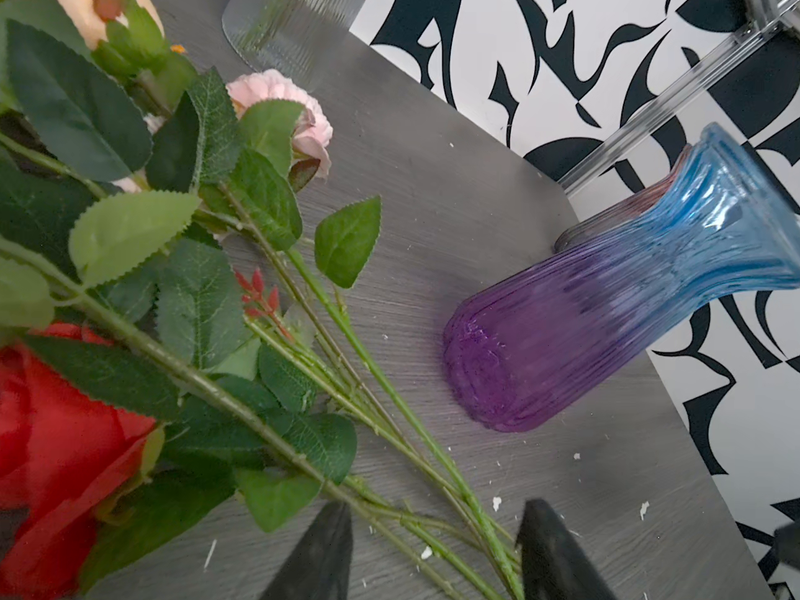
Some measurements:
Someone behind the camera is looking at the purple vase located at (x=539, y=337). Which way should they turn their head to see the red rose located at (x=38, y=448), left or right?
left

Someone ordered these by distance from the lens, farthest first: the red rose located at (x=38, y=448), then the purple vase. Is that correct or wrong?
wrong

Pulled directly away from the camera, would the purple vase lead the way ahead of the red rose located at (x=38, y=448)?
yes

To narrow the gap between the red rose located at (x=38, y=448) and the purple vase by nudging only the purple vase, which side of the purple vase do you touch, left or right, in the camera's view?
right

